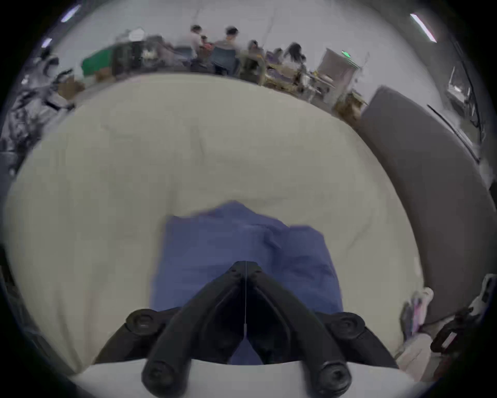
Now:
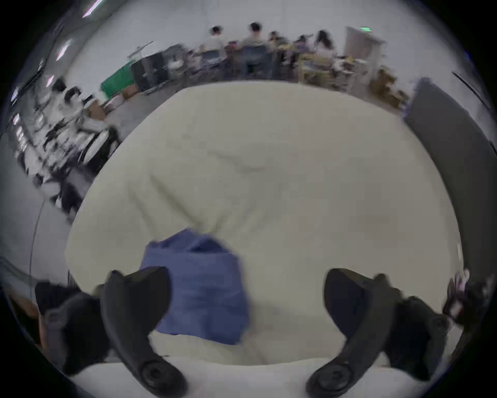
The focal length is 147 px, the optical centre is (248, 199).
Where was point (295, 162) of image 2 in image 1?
[168, 127]
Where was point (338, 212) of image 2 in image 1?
[188, 178]
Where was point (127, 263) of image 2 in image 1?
out of view
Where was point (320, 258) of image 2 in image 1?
[131, 233]
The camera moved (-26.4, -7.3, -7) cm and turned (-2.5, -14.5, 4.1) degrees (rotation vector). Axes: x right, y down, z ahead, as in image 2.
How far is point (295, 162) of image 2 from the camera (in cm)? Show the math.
Same point in image 1: (168, 127)
Lens distortion: too large to triangulate
Depth by eye ≈ 40.1 cm
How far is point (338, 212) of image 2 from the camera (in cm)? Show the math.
Same point in image 1: (188, 178)
Lens distortion: too large to triangulate
Depth by eye ≈ 31.7 cm
